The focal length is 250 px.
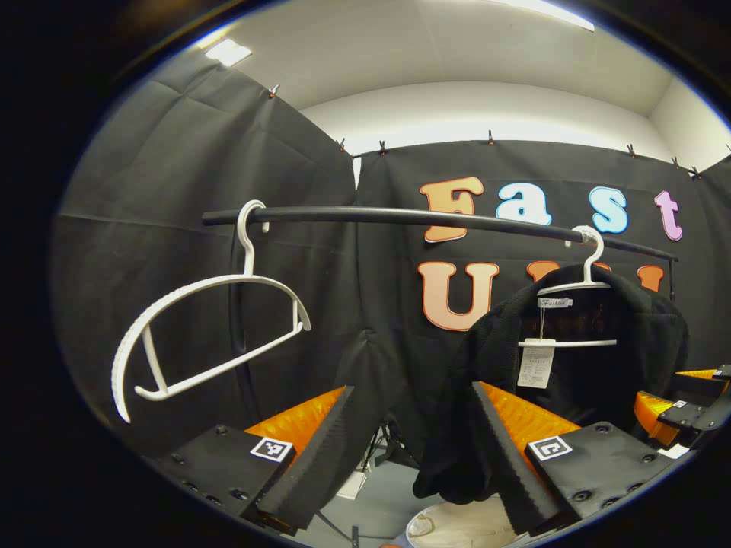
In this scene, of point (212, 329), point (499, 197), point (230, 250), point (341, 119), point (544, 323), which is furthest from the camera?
point (341, 119)

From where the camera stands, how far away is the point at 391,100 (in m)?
1.72

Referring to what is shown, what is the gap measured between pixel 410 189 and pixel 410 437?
1.53m

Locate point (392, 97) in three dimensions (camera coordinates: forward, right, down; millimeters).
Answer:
(1721, 134, -1901)

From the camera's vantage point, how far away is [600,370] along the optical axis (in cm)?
20.2

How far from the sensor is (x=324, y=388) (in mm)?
874

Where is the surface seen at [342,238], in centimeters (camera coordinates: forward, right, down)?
(112.2, -11.2, -18.6)

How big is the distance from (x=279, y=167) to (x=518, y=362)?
3.136 ft

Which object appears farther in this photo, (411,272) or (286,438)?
(411,272)

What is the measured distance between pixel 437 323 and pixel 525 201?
72.5cm

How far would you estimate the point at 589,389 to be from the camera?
0.21 m

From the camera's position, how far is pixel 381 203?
3.990 feet

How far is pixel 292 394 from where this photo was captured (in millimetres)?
722

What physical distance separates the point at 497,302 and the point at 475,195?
0.55 meters

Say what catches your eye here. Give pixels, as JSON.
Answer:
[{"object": "empty hanger", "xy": [193, 334]}]

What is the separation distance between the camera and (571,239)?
24.9cm

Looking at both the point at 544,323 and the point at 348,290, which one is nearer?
the point at 544,323

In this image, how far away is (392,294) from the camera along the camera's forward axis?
1131 mm
